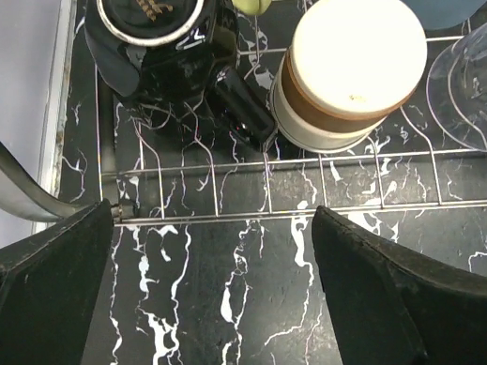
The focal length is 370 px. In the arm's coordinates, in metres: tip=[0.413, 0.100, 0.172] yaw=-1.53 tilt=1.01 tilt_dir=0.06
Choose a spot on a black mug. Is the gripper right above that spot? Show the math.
Black mug: at (161, 22)
Going straight down, the gripper lands at: (221, 215)
Offset right in the picture ≈ -0.021 m
Offset up in the picture ≈ 0.081 m
Picture right, in the arm's axes = (cos(yaw), sin(yaw)) = (cos(-1.53), sin(-1.53)) = (0.041, -0.999)
Picture up, in the arm's axes = (-sin(yaw), cos(yaw)) = (0.999, 0.041)
Move = offset right × picture right + offset up × picture up = -0.021 × (0.041, -0.999) + 0.081 × (0.999, 0.041) = (0.080, 0.024) m
Target = tip + move = (0.413, 0.100) + (0.080, 0.024) = (0.493, 0.124) m
Length of the move = √(0.080² + 0.024²) = 0.084 m
Lined up (within 0.02 m)? 0.084 ≥ 0.02, so no
